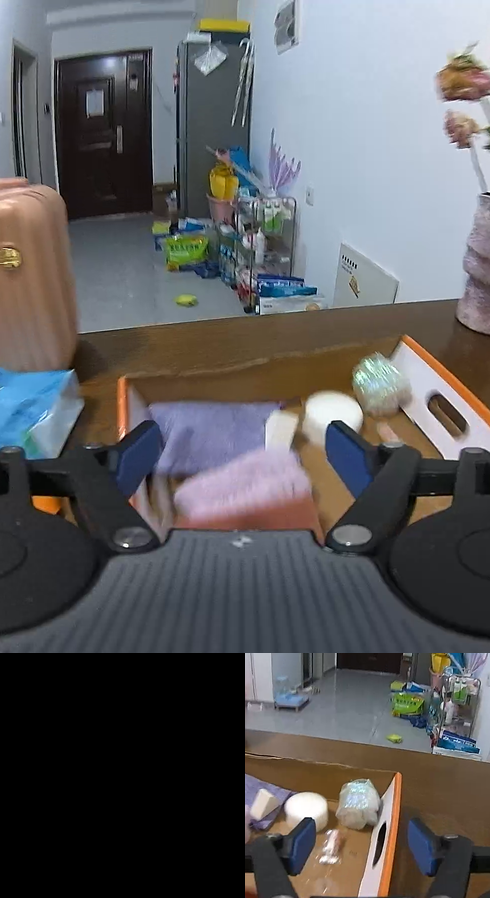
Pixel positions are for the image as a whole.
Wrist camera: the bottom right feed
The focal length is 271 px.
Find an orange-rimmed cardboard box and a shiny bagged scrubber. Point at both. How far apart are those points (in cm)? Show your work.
Orange-rimmed cardboard box: at (387, 824), depth ≈ 30.7 cm
Shiny bagged scrubber: at (359, 802), depth ≈ 34.9 cm
Difference across the image ≈ 3.9 cm
Depth difference = 34.9 − 30.7 = 4.2 cm
Distance = √(difference across the image² + depth difference²) = √(3.9² + 4.2²) = 5.7 cm
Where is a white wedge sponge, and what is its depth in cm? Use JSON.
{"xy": [262, 802], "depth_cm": 35.5}
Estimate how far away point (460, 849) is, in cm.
8.4
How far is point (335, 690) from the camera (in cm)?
349.3
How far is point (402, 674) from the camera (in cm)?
437.7
